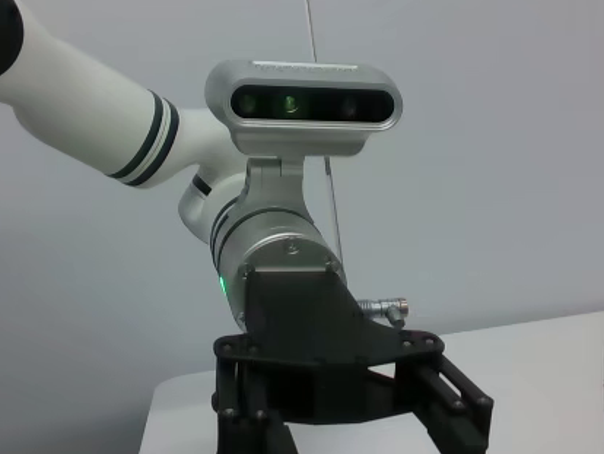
Question: quick q: the spot at column 53, row 378 under 54 inches from the cam?
Answer: Yes

Question: depth from camera for the spot at column 552, row 345
In inches, please. Digits only.
Answer: 30.7

Question: Depth reading at the spot at column 540, row 247? In inches, please. Digits only.
Answer: 33.8

Question: Does the spot at column 44, row 159 lie beyond 20 inches of the camera?
Answer: Yes

Question: Estimate the distance from the camera to the spot at column 88, row 191. In inches, please. Digits only.
Answer: 32.2

Question: Estimate the camera's range to the spot at column 447, row 285. In inches, please. Digits only.
Answer: 33.8

Question: 10 inches — is the spot at column 107, row 405 closer than that to the camera?
Answer: No

Question: Quick check: how far is the spot at column 88, row 191 from the spot at column 107, row 405? In inches, please. Digits only.
Answer: 8.1

